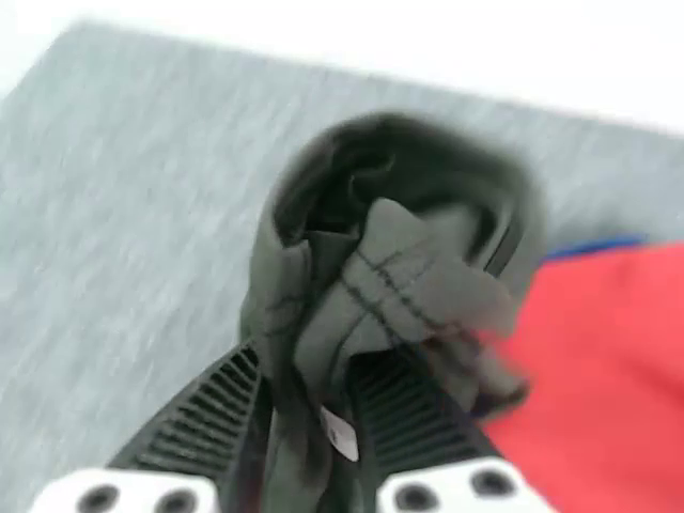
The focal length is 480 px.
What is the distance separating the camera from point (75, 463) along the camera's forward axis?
291 mm

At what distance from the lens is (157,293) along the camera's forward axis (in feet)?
1.10

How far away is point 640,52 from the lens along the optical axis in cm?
33.2

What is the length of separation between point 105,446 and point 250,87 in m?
0.28

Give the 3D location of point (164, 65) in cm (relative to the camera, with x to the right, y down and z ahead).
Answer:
(-14.9, -16.0, 42.3)

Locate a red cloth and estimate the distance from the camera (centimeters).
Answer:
(600, 354), 24.7 centimeters

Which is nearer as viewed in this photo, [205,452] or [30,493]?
[205,452]

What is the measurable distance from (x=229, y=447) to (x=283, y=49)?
37.5 centimetres

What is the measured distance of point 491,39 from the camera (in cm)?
36.3

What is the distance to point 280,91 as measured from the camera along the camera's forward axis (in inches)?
15.07

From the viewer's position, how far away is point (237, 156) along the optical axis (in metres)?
0.36

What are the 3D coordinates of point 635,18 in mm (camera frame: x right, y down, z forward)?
(213, -164, 344)

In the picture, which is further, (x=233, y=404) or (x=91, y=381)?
(x=91, y=381)

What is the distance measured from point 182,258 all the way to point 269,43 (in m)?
0.20

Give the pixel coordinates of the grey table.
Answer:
(117, 160)

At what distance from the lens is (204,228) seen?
1.127 feet

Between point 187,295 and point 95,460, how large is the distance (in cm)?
11.0

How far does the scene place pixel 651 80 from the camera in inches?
12.71

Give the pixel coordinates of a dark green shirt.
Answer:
(395, 246)

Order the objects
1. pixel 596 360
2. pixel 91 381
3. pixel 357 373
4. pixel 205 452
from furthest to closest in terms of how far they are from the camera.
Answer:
pixel 91 381
pixel 596 360
pixel 357 373
pixel 205 452
